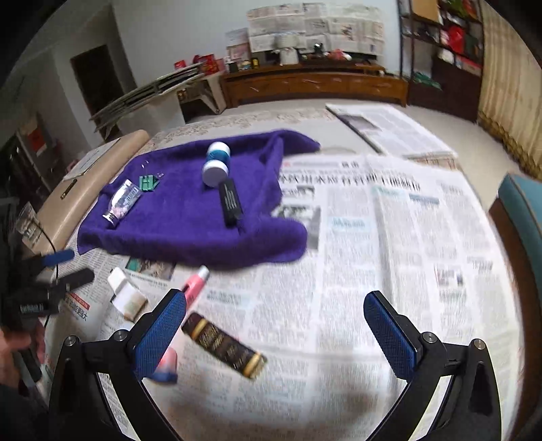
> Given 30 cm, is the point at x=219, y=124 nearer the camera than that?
No
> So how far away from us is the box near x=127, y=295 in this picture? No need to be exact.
17 cm
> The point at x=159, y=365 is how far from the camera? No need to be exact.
13 cm
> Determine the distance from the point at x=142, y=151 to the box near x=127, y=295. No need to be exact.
49 cm
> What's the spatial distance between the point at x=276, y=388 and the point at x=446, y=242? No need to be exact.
22 cm
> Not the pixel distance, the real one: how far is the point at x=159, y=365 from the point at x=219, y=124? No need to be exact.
52 cm
